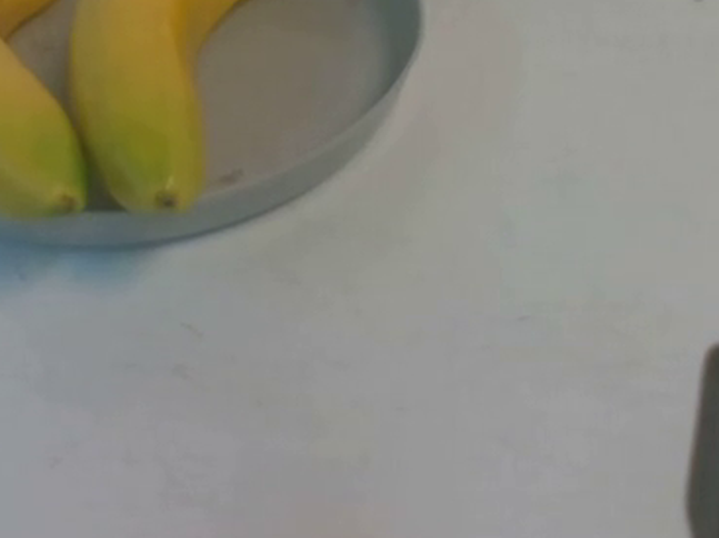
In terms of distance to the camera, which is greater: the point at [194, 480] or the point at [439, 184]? The point at [439, 184].
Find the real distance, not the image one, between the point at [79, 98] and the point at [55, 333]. 0.063 metres.
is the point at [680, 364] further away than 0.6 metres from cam No.
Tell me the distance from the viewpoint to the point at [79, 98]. 0.318 metres.
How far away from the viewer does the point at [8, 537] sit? 0.271 metres.
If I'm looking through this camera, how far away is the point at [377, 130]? 0.369 metres.
